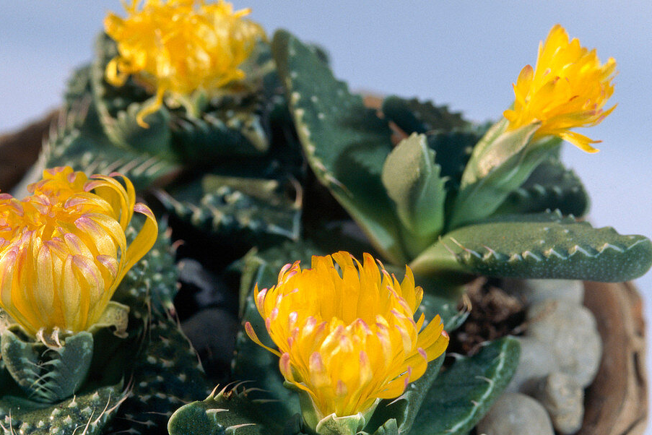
### will need to grip the opening flower @ <348, 332>, how wide is it
3 cm wide.

### The rosette of leaves @ <448, 187>: how long?
Estimated 9 cm.

### Quick check: how far is the fleshy green leaf @ <536, 251> from the rosette of leaves @ <448, 187>?
Around 4 cm, point to point.

### What's the distance from my viewpoint to the opening flower @ <348, 332>?
18 cm from the camera.

### Please report the distance between the lens and the rosette of leaves @ <448, 187>.
Somewhere near 25 cm.

